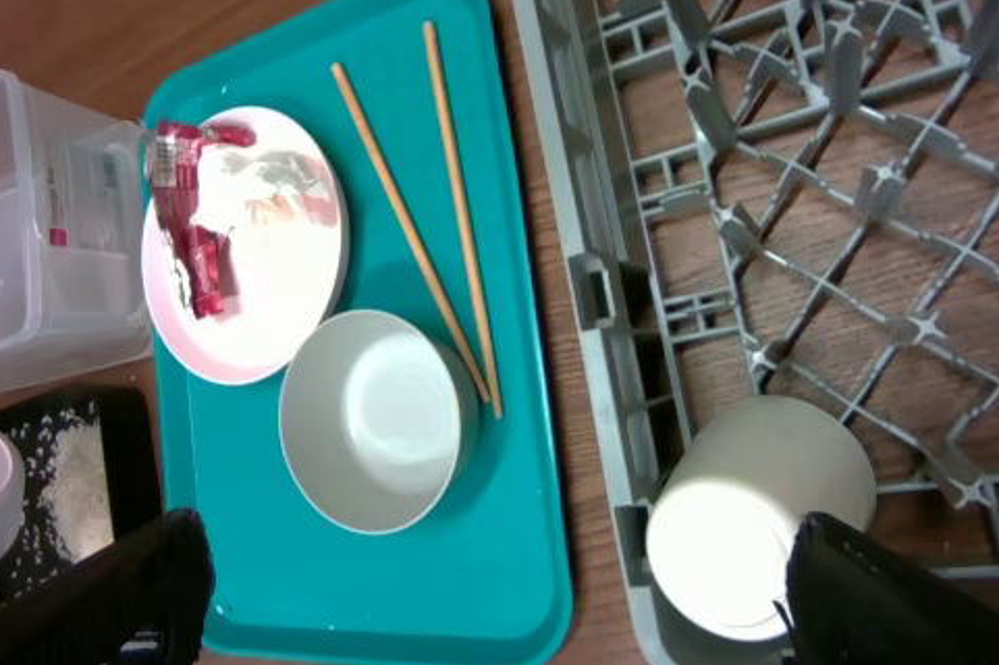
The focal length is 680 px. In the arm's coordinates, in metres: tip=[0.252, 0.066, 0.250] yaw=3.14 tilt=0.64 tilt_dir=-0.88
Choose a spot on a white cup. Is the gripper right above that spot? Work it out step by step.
White cup: at (750, 522)
Spot straight below the gripper: (723, 398)
Gap right in the picture ≈ 0.021 m
Gap up in the picture ≈ -0.029 m
Picture right, in the arm's axes = (cos(yaw), sin(yaw)) = (cos(3.14), sin(3.14)) = (-1.000, 0.002)
Picture up, in the arm's axes = (-sin(yaw), cos(yaw)) = (-0.002, -1.000)
Move = gap right * picture right + gap up * picture up = 0.021 * (-1.000, 0.002) + (-0.029) * (-0.002, -1.000) = (-0.021, 0.029) m
Target = tip + move = (0.252, 0.066) + (-0.021, 0.029) = (0.231, 0.095) m
Distance to move = sqrt((-0.021)^2 + 0.029^2) = 0.036 m
Lined up (within 0.02 m)? 0.036 >= 0.02, so no
